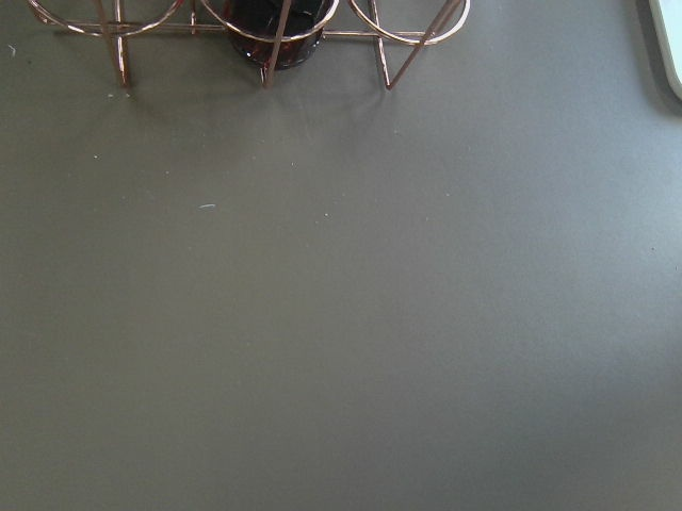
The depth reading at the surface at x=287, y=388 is 0.308 m.
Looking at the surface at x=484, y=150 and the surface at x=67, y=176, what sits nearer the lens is the surface at x=67, y=176.
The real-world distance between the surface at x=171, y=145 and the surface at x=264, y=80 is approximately 0.077 m.
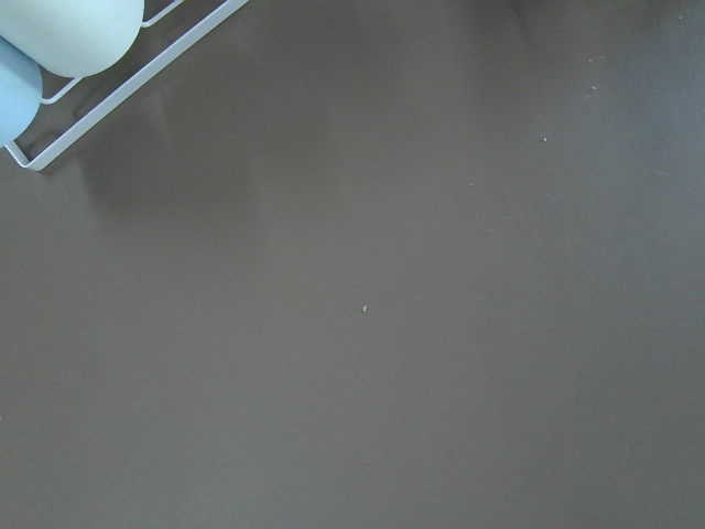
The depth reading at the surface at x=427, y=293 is 0.360 m.
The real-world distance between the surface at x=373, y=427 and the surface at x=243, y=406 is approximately 0.094 m.
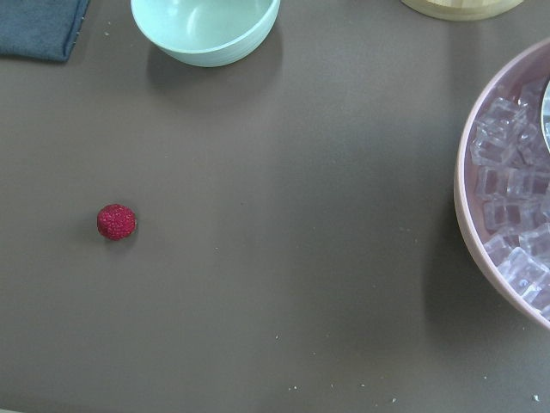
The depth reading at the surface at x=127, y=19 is 0.416 m.
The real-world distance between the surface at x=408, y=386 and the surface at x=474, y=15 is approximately 0.315 m.
